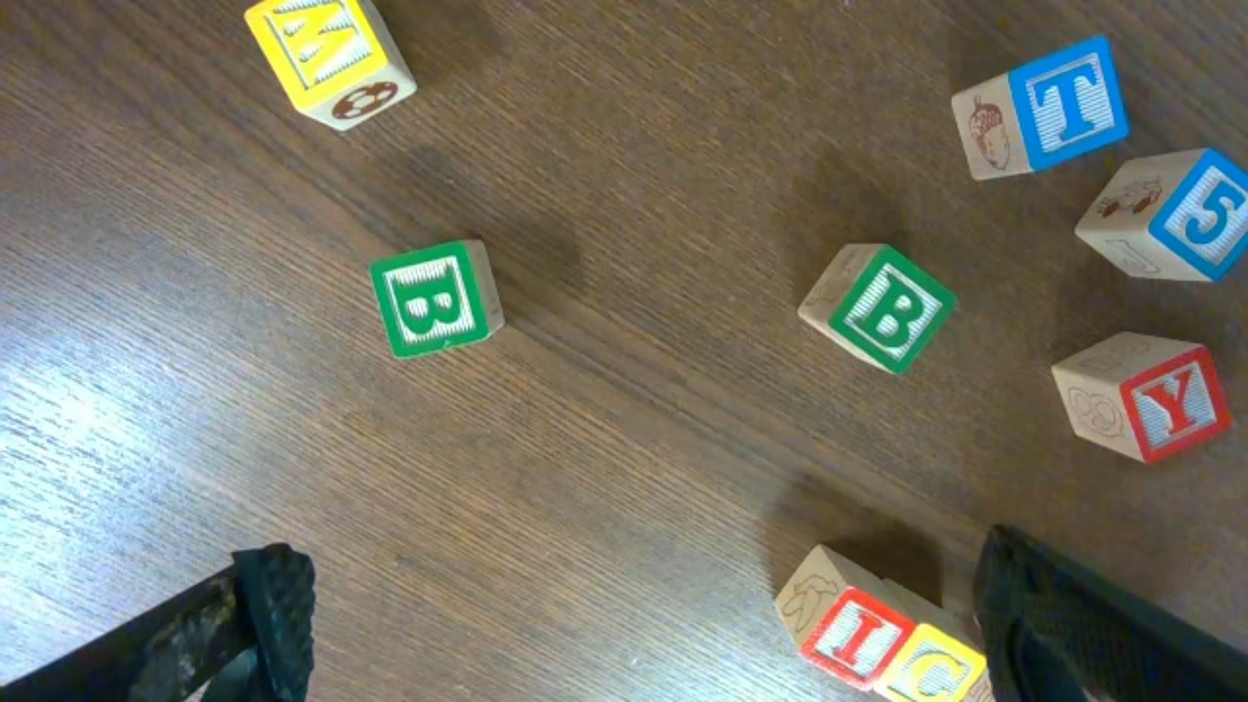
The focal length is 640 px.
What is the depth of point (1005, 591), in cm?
8.1
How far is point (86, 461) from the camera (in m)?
0.22
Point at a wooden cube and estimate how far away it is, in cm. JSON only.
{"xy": [1137, 383], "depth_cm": 19.9}
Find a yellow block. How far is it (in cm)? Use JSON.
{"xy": [938, 665], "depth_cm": 21.3}
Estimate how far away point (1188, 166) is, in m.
0.19
